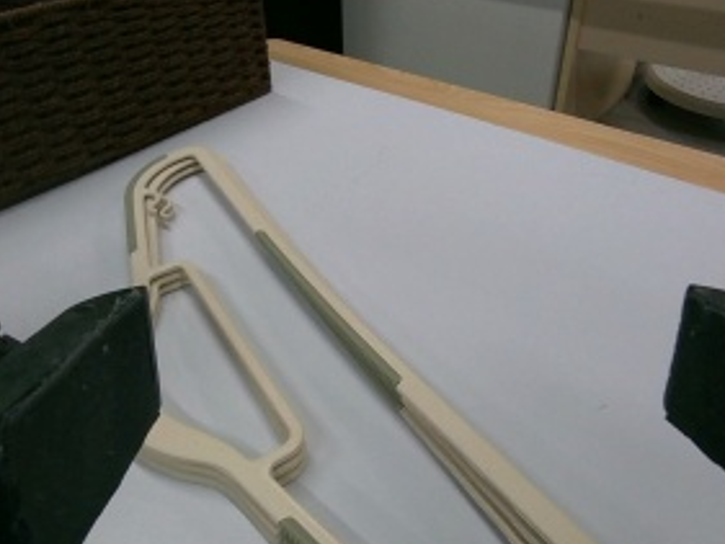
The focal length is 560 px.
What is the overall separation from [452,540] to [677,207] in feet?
0.909

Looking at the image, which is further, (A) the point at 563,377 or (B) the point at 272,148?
(B) the point at 272,148

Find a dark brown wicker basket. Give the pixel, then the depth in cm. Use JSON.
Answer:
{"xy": [76, 81], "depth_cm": 40.7}

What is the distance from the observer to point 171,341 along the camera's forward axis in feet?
0.984

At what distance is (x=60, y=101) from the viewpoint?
404 millimetres

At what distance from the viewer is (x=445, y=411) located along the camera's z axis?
0.254 metres

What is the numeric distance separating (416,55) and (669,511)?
1.612 meters

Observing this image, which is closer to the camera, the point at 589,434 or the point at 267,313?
the point at 589,434

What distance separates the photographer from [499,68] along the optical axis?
153.8 cm

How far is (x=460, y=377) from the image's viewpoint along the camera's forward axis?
0.893 ft

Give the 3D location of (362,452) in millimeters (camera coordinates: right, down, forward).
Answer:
(0, 79, 243)

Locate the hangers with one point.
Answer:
[331, 326]

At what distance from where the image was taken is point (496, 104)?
21.51 inches

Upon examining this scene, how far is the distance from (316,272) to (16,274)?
0.190 m

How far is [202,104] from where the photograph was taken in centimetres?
49.1

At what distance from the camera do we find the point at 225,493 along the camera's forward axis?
23.1cm

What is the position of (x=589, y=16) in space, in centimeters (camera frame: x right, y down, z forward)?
(55.6, -62.6, 136.9)

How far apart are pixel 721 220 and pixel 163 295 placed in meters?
0.351

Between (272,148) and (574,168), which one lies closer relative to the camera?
(574,168)
